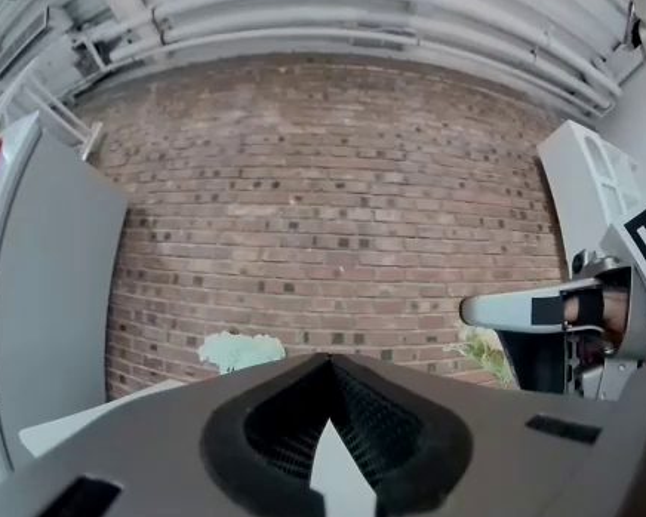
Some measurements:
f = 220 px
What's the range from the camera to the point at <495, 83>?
106.0 centimeters

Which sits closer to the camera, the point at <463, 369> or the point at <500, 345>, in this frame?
The point at <500, 345>

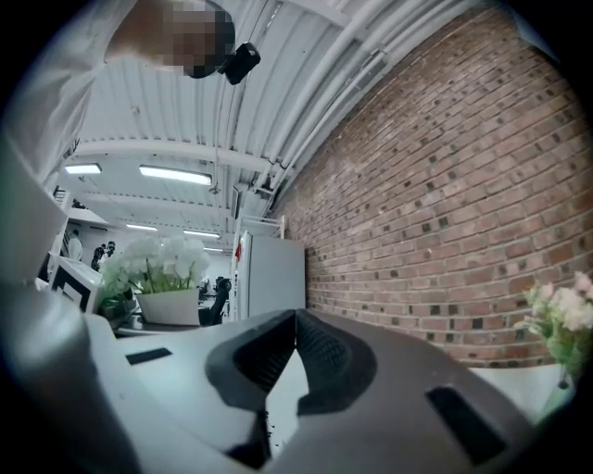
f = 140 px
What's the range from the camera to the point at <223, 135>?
146.1 centimeters

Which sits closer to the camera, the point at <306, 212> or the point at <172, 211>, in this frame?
The point at <306, 212>

